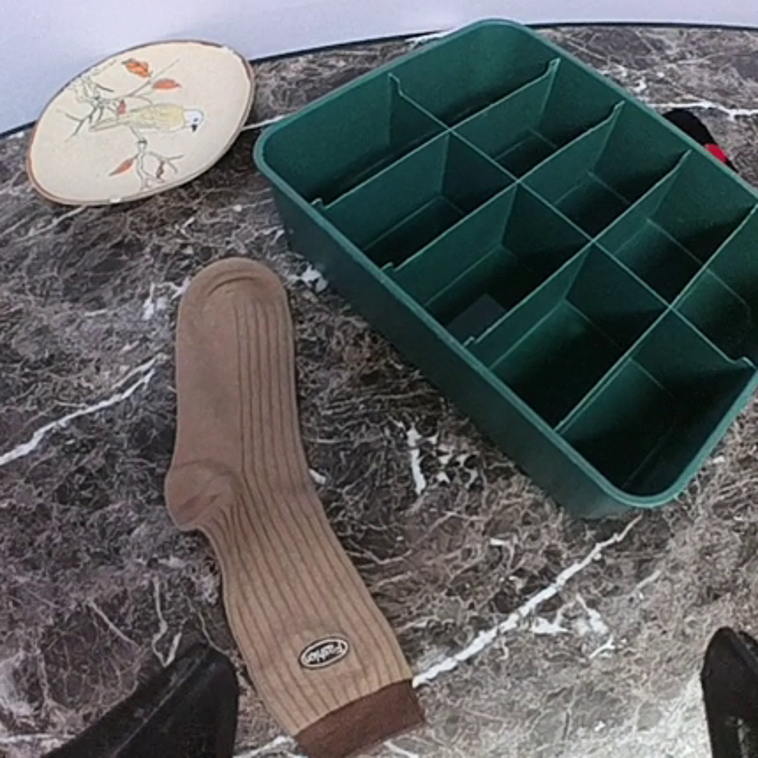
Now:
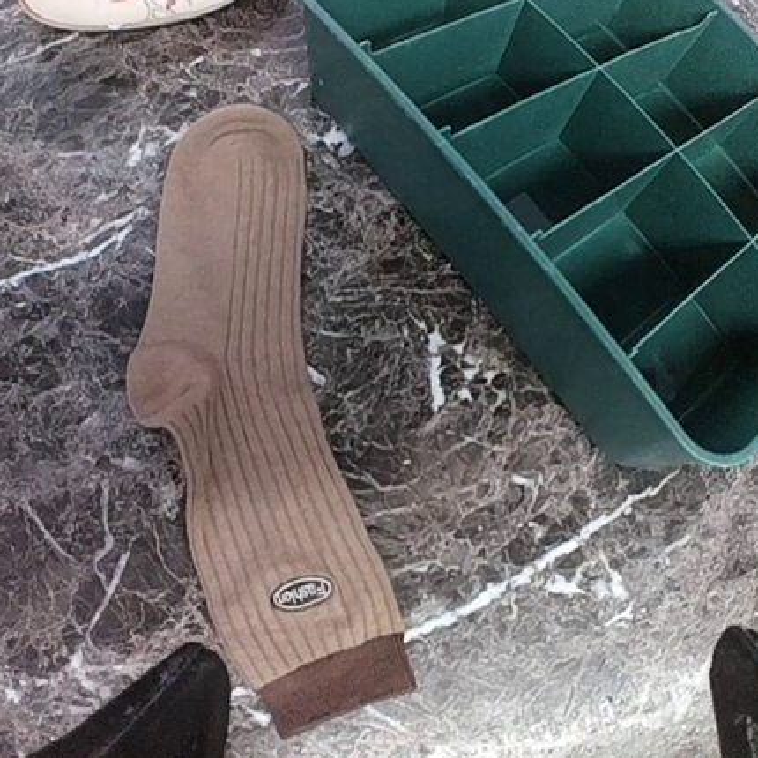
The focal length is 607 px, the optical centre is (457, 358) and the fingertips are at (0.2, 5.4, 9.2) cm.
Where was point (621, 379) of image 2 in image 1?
[553, 449]
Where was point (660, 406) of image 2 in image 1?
[586, 466]
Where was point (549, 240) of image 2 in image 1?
[485, 342]
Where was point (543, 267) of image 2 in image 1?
[475, 368]
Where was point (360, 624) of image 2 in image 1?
[374, 674]
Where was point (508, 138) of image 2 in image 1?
[454, 254]
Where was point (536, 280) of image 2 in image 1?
[473, 379]
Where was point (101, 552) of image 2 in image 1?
[157, 635]
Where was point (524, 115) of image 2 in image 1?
[463, 232]
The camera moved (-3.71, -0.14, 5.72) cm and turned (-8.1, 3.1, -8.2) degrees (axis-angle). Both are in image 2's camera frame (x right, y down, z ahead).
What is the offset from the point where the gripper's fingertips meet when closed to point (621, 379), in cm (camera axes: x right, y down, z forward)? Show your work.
In image 1: (553, 449)
Lens distortion: small
Corrected for the turn = (553, 449) rotated by (8.1, -3.1, 8.2) degrees = (511, 373)
Disparity in x = 511 − 621 = -110 px
Pixels from centre = 511 − 457 = 54 px
Depth = (focal length × move right − pixels from centre × move ahead) ÷ disparity = (607 × (-3.71) − 54 × 5.72) ÷ (-110) = (-2251.97 − 308.88) ÷ (-110) = -2560.85 ÷ (-110) = 23.3 cm
Right of the camera ≈ 6.5 cm
Down from the camera ≈ 0.9 cm
From the fingertips = (right, down, depth) − fingertips = (6.5, 0.9, 23.3) − (0.2, 5.4, 9.2) = (6.3, -4.5, 14.1) cm
Between the fingers? no
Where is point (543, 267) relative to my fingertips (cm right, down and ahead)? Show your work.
In image 1: (475, 368)
Lens distortion: small
Corrected for the turn = (475, 368) rotated by (8.1, -3.1, 8.2) degrees = (447, 282)
Disparity in x = 447 − 543 = -96 px
Pixels from centre = 447 − 457 = -10 px
Depth = (focal length × move right − pixels from centre × move ahead) ÷ disparity = (607 × (-3.71) − (-10) × 5.72) ÷ (-96) = (-2251.97 − (-57.2)) ÷ (-96) = -2194.77 ÷ (-96) = 22.9 cm
Right of the camera = (x − centre x) × depth ÷ focal length = (543 − 457) × 22.9 ÷ 607 = 3.2 cm
Down from the camera = (y − centre y) × depth ÷ focal length = (267 − 358) × 22.9 ÷ 607 = -3.4 cm
From the fingertips = (right, down, depth) − fingertips = (3.2, -3.4, 22.9) − (0.2, 5.4, 9.2) = (3.0, -8.8, 13.7) cm
Between the fingers? no
